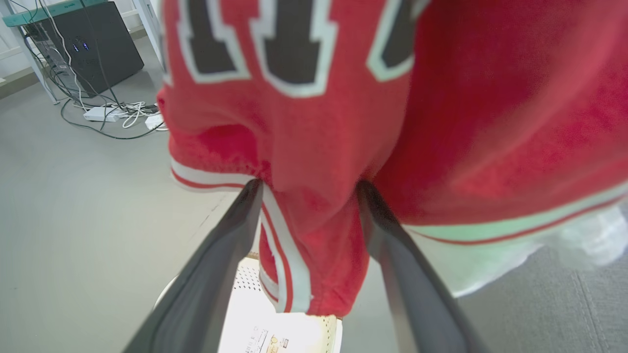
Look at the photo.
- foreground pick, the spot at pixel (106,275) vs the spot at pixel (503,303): The spot at pixel (503,303).
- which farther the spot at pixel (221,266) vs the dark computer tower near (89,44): The dark computer tower near (89,44).
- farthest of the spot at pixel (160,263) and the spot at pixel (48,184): The spot at pixel (48,184).
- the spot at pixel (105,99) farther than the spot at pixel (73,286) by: 82.3 centimetres.
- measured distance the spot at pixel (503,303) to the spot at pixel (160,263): 72.2 centimetres.
